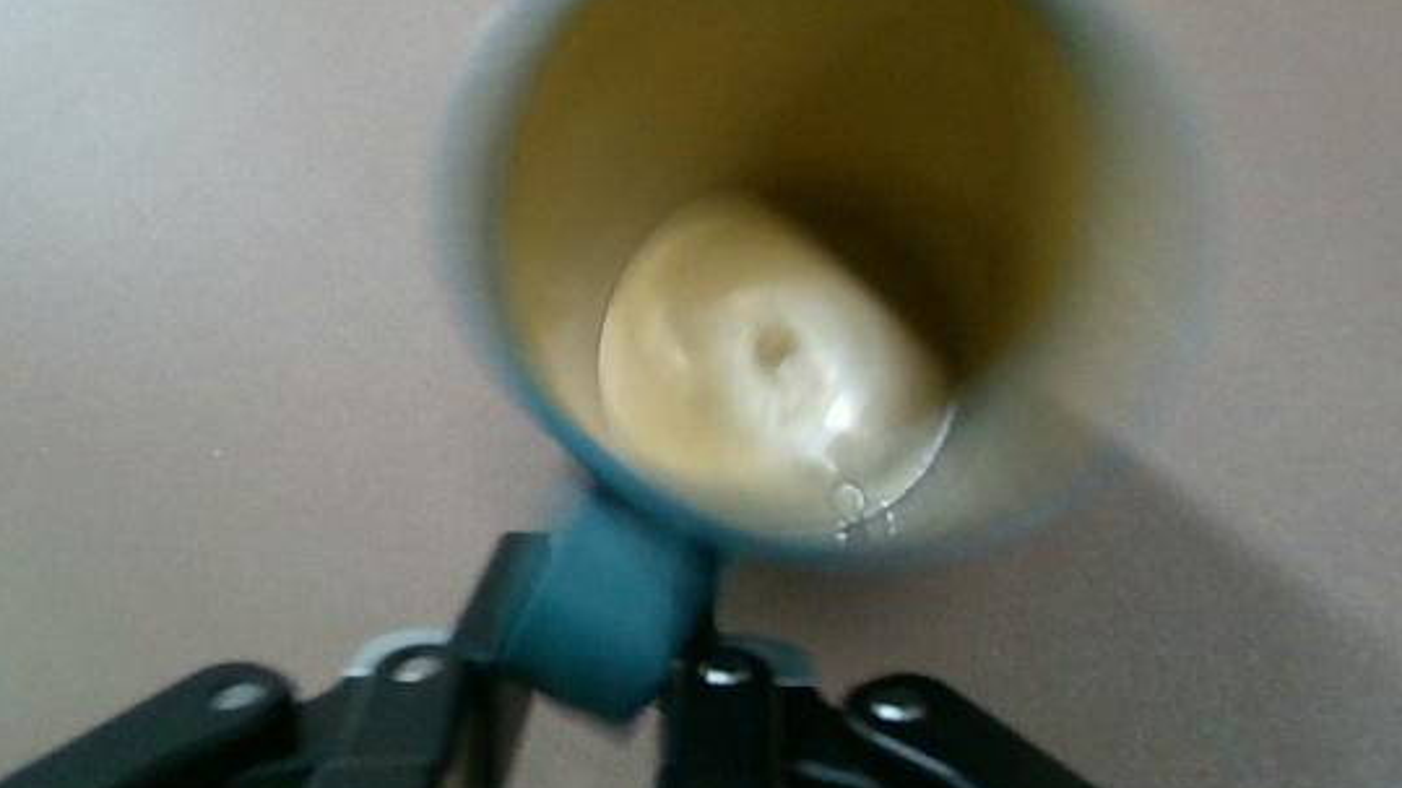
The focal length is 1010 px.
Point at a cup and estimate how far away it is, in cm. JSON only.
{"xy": [820, 175], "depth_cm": 17.5}
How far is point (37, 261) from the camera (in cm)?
35.5
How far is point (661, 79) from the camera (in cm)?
15.8
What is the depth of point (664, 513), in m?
0.12
